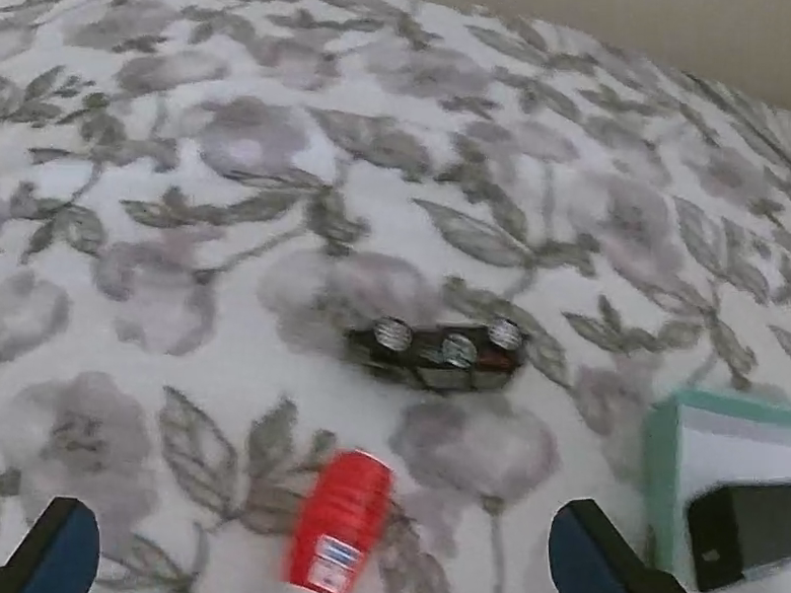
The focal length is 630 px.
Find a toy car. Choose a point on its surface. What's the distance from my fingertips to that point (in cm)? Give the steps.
Where the fingertips would meet: at (318, 500), depth ~ 13.1 cm
Toy car: at (477, 357), depth ~ 23.2 cm
Forward = object depth - fingertip depth = 23.2 - 13.1 = 10.1 cm
Right of the fingertips ~ 6.0 cm
Down from the fingertips ~ -2.7 cm
Distance = sqrt(forward**2 + right**2 + down**2) = sqrt(10.1**2 + 6.0**2 + (-2.7)**2) = 12.1 cm
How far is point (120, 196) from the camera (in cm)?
29.3
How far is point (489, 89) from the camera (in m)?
0.358
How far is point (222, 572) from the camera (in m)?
0.212
